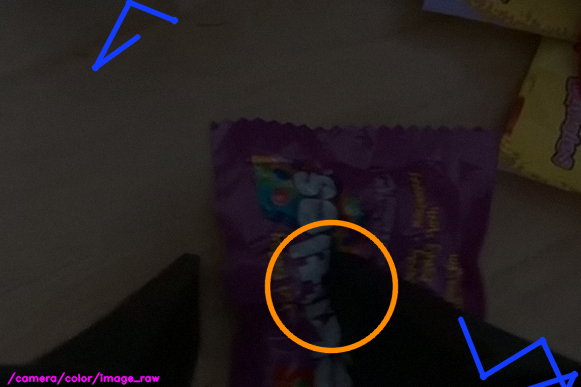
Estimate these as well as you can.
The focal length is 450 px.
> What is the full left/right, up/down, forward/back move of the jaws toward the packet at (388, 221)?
right 0.023 metres, up 0.020 metres and back 0.013 metres
